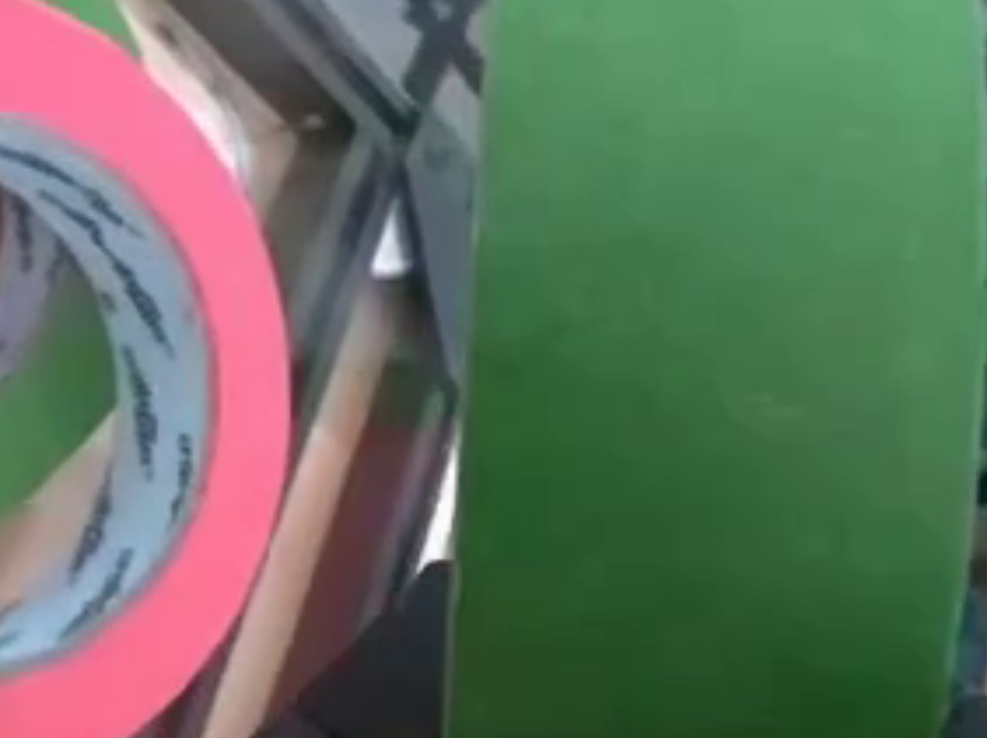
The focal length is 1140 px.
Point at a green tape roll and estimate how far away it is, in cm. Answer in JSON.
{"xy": [729, 236], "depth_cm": 6.0}
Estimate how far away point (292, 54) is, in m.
0.276
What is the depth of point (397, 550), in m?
0.302
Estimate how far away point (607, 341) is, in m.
0.059
